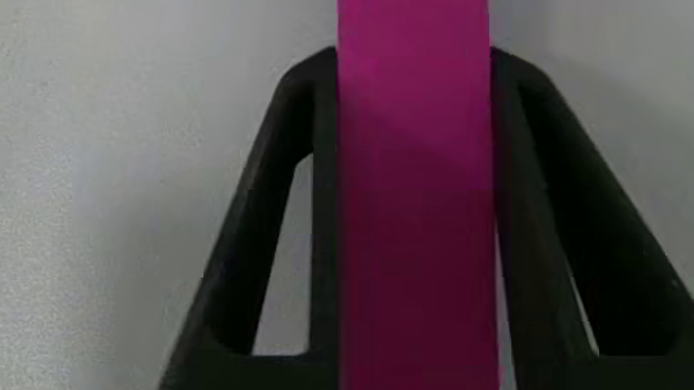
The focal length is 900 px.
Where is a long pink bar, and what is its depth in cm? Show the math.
Location: (411, 52)
Edge pixels: (340, 122), (491, 119)
Size in the image = √((491 − 340)² + (122 − 119)²) = 151 px
Physical size ≈ 1.9 cm
Distance from the camera = focal length × physical size ÷ size in the image = 900 × 1.9 ÷ 151 = 11.3 cm
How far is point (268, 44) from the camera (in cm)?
12.7
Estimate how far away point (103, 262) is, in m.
0.124
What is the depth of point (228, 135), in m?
0.126
